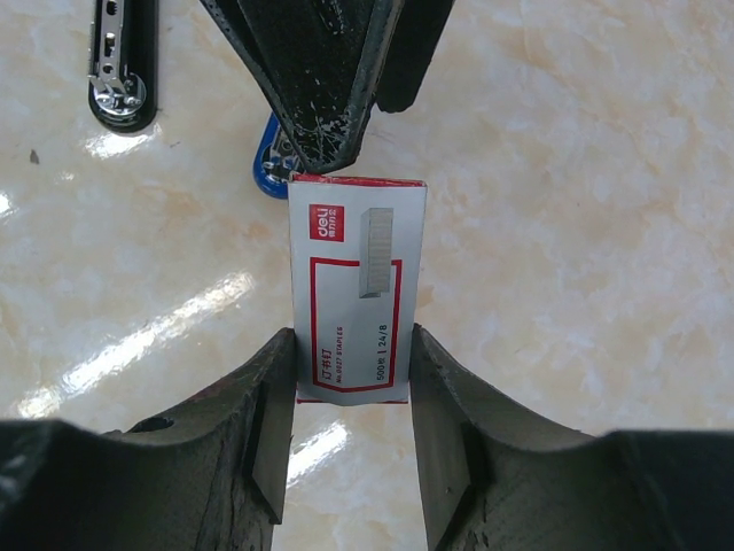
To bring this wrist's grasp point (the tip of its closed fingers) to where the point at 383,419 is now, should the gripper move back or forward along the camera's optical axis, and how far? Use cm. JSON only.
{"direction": "forward", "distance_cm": 13.5}

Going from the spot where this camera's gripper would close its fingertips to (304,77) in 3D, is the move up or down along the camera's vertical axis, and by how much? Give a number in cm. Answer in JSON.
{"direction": "up", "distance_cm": 6.9}

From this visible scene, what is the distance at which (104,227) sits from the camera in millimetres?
262

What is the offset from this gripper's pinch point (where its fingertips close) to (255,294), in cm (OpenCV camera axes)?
(-6.5, -1.1, 12.7)

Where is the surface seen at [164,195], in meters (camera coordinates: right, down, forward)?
(-0.123, -0.051, 0.271)

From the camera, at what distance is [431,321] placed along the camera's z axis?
0.297 m

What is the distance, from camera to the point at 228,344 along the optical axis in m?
0.270

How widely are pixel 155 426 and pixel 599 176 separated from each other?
35.2 cm

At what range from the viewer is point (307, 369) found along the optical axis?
0.140 meters

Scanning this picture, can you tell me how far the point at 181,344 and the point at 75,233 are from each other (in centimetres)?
8.9

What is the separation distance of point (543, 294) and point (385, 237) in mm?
226

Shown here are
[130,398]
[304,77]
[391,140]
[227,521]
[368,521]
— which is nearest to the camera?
[227,521]

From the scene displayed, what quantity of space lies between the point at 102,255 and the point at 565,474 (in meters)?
0.280

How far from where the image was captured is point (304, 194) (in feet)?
0.401

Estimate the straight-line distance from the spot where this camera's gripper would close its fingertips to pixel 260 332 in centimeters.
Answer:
14.0

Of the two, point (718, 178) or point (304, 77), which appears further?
point (718, 178)

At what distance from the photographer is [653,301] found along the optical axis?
335mm

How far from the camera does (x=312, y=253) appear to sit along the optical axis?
0.417ft

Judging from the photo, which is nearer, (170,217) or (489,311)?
(170,217)

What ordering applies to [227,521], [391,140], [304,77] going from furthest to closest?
1. [391,140]
2. [304,77]
3. [227,521]

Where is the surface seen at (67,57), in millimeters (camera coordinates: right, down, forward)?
(-181, -133, 268)

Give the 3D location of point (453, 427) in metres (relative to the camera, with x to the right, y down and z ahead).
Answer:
(0.015, 0.026, 0.077)

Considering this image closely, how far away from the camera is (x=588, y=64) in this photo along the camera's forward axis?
34.6cm

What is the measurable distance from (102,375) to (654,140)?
423 mm

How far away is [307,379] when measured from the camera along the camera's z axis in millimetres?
141

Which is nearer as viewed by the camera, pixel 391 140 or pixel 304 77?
pixel 304 77

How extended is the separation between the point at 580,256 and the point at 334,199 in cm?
26.3
